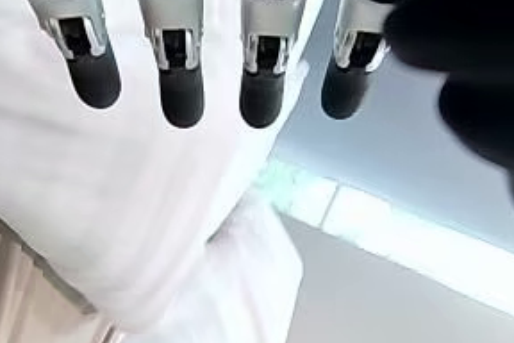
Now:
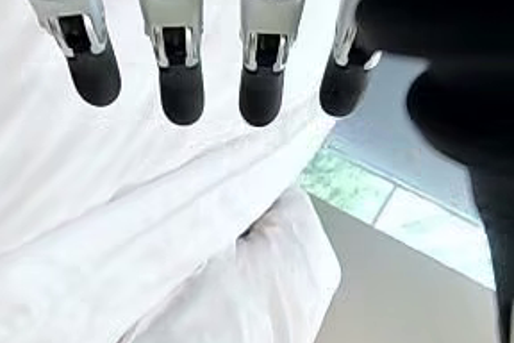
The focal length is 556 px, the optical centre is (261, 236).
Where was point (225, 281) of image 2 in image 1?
[202, 281]
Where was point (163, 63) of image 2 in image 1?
on the gripper
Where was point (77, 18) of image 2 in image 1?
on the gripper
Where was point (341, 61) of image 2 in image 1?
on the gripper
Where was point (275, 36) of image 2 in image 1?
on the gripper
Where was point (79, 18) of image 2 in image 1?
on the gripper
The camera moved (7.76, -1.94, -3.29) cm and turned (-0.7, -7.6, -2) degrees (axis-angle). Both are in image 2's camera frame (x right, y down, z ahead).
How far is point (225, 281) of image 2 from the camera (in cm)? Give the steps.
Same point in image 1: (202, 281)
Lens distortion: small
Corrected for the turn = (202, 281) rotated by (0.7, 7.6, 2) degrees = (275, 273)
Shift in x = 275 − 225 = 50 px
Pixels from centre = 275 − 261 = 14 px
Depth = (focal length × move right − pixels from centre × move ahead) / shift = (556 × 7.76 − 14 × (-3.29)) / 50 = (4314.56 − (-46.06)) / 50 = 4360.62 / 50 = 87.2 cm
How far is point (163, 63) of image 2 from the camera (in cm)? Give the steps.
Same point in image 1: it moves with the camera, so can't triangulate
Depth by eye ≈ 15.9 cm
